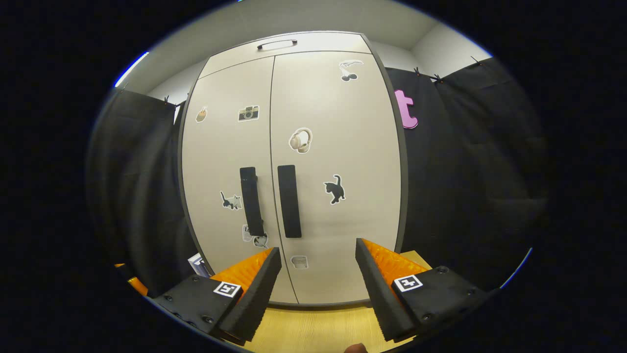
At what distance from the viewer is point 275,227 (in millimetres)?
317

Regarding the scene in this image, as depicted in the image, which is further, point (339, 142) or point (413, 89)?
point (413, 89)

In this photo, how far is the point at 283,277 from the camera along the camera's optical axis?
33.6 cm

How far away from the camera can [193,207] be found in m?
0.32

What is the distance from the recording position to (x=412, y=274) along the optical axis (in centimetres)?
7.2

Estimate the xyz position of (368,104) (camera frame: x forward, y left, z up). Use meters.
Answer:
(0.278, -0.113, 0.179)

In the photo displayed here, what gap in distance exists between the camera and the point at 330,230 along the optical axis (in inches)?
12.30

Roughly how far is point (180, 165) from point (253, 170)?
25.4 centimetres

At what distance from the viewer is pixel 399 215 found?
298 mm

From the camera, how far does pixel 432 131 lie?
73.7 centimetres

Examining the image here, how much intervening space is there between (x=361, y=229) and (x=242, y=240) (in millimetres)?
278

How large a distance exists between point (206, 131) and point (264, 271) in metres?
0.37

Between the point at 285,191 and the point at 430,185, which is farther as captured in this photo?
the point at 430,185

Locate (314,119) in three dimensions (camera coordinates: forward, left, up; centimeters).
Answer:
(28.8, -0.1, 13.5)

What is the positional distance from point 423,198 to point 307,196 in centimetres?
86.0

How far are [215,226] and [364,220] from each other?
0.35 meters

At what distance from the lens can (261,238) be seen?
1.053ft

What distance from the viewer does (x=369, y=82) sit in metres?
0.27

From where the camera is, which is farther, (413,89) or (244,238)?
(413,89)

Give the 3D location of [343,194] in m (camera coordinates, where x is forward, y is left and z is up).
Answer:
(0.302, -0.057, -0.033)

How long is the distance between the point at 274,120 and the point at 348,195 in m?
0.23
